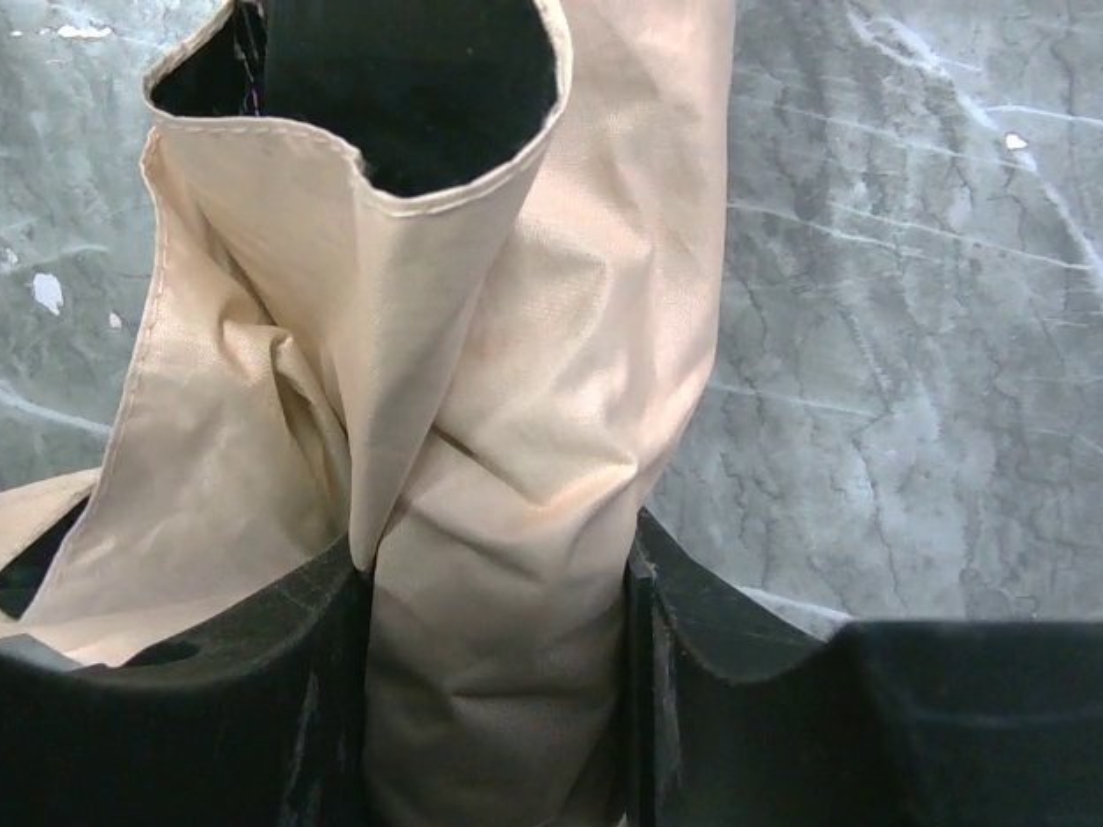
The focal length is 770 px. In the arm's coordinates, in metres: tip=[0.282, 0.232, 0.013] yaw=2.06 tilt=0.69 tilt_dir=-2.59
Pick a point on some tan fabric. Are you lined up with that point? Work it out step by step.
Tan fabric: at (424, 361)
Going straight down, the gripper lands at: (521, 514)
Error right in the image ≈ -0.006 m
Error up in the image ≈ 0.036 m
Image right, in the arm's axes = (cos(yaw), sin(yaw)) = (cos(2.06), sin(2.06)) = (-0.470, 0.883)
Image up, in the arm's axes = (-sin(yaw), cos(yaw)) = (-0.883, -0.470)
Move = error right × image right + error up × image up = -0.006 × (-0.470, 0.883) + 0.036 × (-0.883, -0.470) = (-0.029, -0.022) m
Goal = tip + move = (0.282, 0.232) + (-0.029, -0.022) = (0.253, 0.210) m
Length of the move = √((-0.029)² + (-0.022)²) = 0.036 m
Lined up (within 0.02 m)? 0.036 ≥ 0.02, so no
